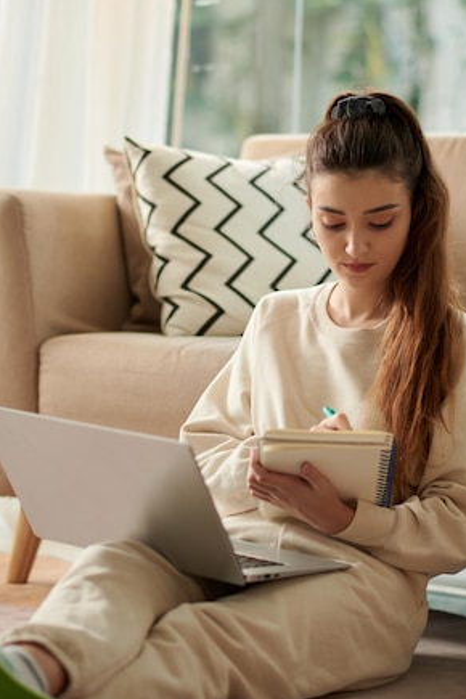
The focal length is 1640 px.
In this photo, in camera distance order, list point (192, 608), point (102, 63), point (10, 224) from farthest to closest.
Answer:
point (102, 63)
point (10, 224)
point (192, 608)

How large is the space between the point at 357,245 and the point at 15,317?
956mm

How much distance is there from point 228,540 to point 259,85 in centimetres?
238

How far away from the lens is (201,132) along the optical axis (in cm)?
404

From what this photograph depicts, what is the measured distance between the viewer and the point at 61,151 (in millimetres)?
3622

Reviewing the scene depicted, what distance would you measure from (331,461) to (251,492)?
0.11 m

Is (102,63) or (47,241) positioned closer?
(47,241)

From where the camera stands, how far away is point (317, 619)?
185cm

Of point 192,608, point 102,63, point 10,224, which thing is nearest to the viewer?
point 192,608

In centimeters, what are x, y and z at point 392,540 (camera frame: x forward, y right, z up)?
(193, 19, -22)

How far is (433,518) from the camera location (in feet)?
6.38

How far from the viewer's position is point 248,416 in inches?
84.3

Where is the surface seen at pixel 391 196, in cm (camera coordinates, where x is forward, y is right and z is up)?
(200, 19, 19)

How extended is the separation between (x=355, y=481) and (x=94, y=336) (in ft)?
3.22

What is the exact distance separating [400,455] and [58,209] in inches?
43.4

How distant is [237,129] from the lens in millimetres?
4000

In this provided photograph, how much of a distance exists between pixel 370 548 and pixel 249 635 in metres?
0.24

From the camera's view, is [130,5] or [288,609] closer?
[288,609]

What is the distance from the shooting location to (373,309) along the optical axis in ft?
6.87

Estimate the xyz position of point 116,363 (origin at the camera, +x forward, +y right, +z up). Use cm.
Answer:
(270, -19, -2)

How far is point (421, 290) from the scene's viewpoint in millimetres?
2025

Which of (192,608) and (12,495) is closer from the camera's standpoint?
(192,608)

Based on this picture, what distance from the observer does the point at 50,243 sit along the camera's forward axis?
9.33 feet
